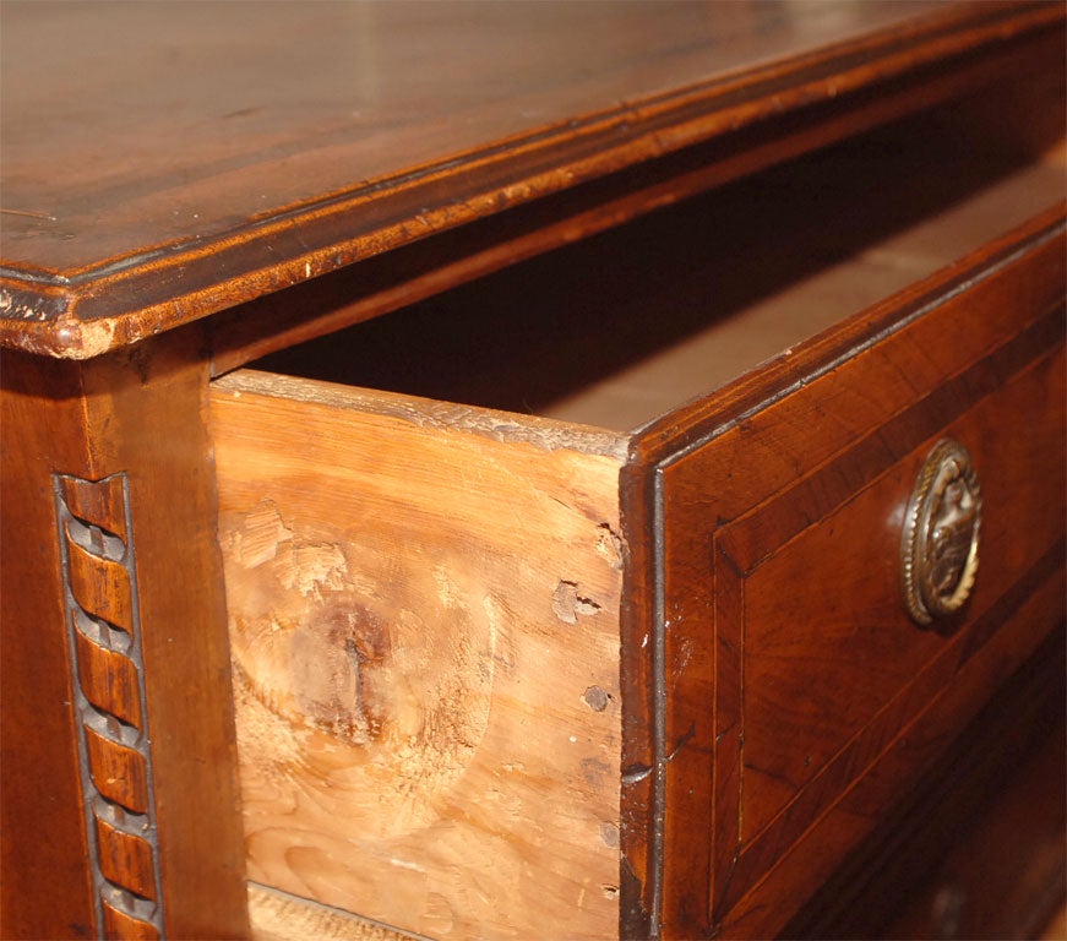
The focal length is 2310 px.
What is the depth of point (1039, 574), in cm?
106.3
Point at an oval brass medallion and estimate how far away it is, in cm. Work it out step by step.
Location: (940, 534)
Edge pixels: (930, 623), (952, 441)
Span in the image = √((952 - 930)² + (623 - 441)²) = 183 px
True span ≈ 7.0 cm
Distance = focal length · true span / span in the image = 2310 · 7.0 / 183 = 88.4 cm
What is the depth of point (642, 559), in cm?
70.1
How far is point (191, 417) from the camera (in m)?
0.746
